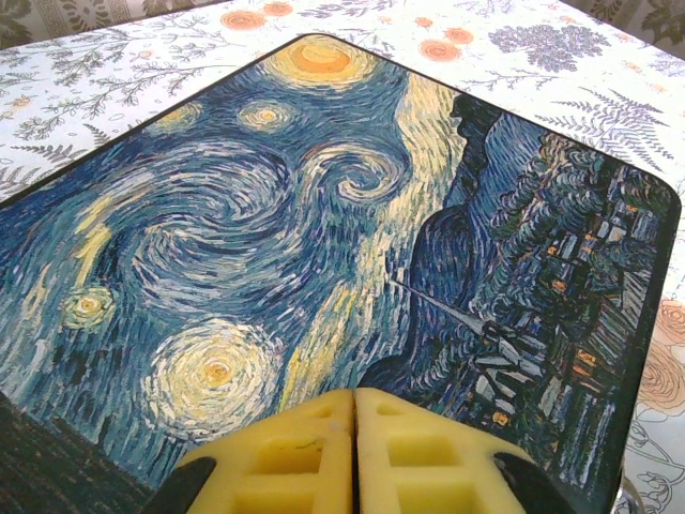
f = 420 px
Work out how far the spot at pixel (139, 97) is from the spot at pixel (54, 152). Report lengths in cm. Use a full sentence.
The spot at pixel (54, 152) lies at a distance from the spot at pixel (139, 97) of about 7.2 centimetres.
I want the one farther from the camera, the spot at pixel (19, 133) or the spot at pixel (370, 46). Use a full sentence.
When the spot at pixel (19, 133) and the spot at pixel (370, 46) are compared by camera distance, the farther is the spot at pixel (370, 46).
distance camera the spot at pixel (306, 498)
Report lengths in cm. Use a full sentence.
The depth at the spot at pixel (306, 498) is 5.8 centimetres.
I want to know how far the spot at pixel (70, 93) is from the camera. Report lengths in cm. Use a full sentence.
The depth at the spot at pixel (70, 93) is 29.4 centimetres.
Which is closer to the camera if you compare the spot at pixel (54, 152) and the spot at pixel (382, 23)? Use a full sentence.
Of the two, the spot at pixel (54, 152) and the spot at pixel (382, 23), the one nearest the camera is the spot at pixel (54, 152).
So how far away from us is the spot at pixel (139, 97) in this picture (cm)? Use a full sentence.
The z-distance from the camera to the spot at pixel (139, 97) is 29.8 centimetres.
